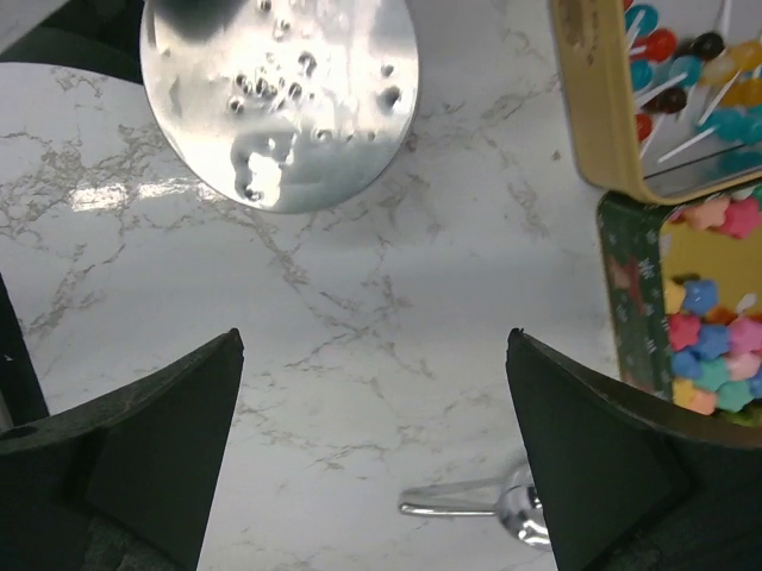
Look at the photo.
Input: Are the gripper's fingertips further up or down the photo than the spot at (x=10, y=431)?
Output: The gripper's fingertips are further up in the photo.
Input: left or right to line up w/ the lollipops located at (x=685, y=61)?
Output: Looks like right.
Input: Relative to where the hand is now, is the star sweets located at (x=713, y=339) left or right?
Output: The star sweets located at (x=713, y=339)? right.
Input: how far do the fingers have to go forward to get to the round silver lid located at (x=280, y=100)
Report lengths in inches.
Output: The round silver lid located at (x=280, y=100): 2.2 inches.
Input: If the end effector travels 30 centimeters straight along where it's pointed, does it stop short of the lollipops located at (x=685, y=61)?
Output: No
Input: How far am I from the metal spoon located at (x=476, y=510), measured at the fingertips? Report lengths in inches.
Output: Distance is 9.8 inches.
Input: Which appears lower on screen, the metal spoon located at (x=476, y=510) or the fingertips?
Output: In the shot, the metal spoon located at (x=476, y=510) appears lower than the fingertips.
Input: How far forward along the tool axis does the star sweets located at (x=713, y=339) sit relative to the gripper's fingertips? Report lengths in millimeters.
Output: About 75 millimeters along the axis.
